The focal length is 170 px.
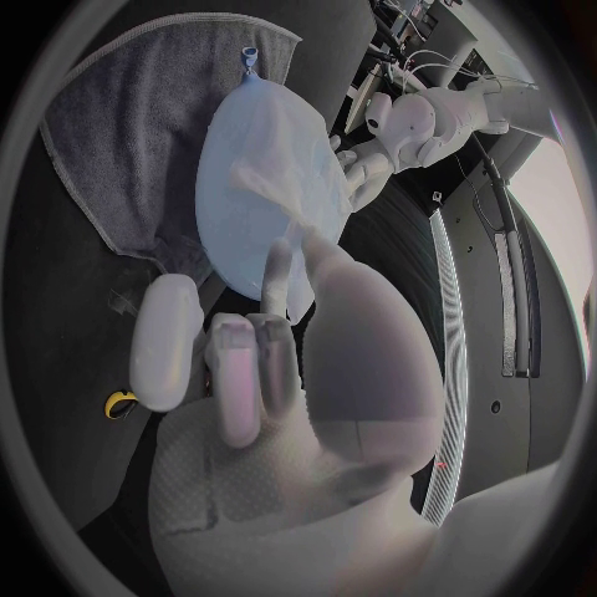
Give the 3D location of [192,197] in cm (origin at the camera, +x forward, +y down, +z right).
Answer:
(17.1, -10.1, -12.6)

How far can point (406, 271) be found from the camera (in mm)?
1207

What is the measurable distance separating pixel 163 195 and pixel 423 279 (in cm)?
173.1

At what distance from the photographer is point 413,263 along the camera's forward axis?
4.199 ft

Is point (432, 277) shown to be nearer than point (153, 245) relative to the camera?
No

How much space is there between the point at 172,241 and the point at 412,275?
1.56m

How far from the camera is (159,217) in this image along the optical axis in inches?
4.98

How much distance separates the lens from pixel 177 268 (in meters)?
0.20

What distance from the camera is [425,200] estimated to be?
5.526ft

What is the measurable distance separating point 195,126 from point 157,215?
0.08m

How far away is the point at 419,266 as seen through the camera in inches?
51.18

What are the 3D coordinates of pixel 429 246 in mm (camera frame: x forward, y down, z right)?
(1496, -469, 1521)

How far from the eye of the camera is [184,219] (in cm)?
17.8

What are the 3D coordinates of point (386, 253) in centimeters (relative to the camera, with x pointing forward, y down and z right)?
(119.1, -28.9, 72.2)

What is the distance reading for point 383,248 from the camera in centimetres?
119.9

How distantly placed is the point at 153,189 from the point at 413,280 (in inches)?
62.11

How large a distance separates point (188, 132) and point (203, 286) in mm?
238

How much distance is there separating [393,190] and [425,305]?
114.0 cm

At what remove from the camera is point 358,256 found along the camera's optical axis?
108.3 centimetres
